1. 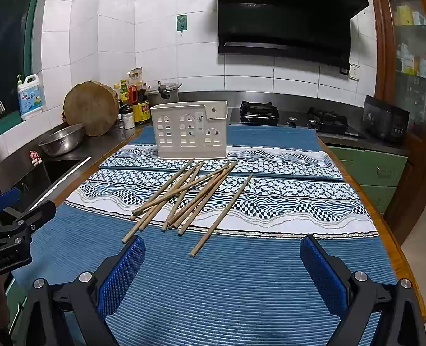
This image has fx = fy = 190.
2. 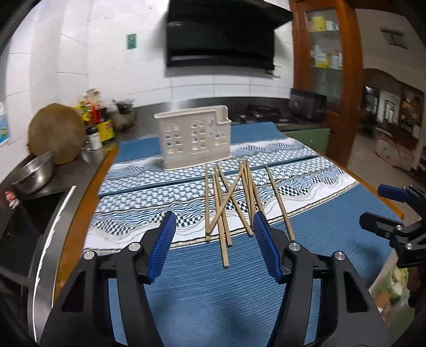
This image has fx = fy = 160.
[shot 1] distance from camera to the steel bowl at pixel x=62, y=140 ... 65.7cm
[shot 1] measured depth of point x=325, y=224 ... 27.8cm
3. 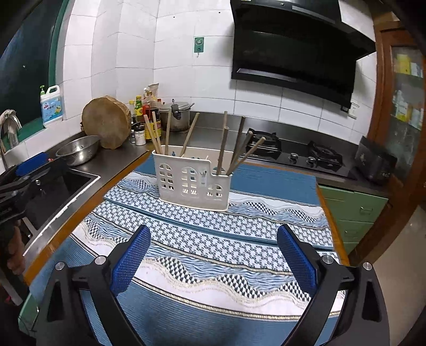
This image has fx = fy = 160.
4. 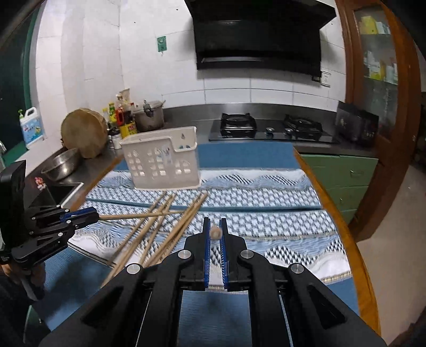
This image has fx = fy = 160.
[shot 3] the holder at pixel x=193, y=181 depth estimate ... 38.4cm
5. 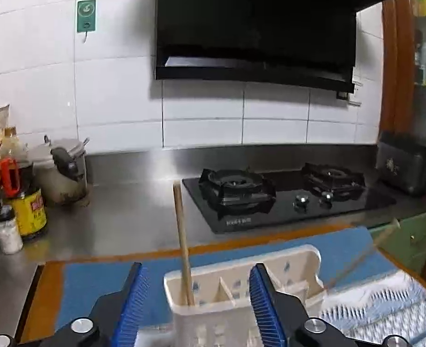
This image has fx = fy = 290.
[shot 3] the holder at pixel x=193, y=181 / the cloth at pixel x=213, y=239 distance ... 14.3cm
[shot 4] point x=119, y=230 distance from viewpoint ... 31.4cm
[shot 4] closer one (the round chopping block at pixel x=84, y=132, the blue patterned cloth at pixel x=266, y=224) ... The blue patterned cloth
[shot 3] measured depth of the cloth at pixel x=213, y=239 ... 35.0cm
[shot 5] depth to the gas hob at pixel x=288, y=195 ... 98.4cm
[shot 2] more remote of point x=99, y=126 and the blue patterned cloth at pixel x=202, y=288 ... Point x=99, y=126
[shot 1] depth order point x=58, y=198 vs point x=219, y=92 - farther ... Point x=219, y=92
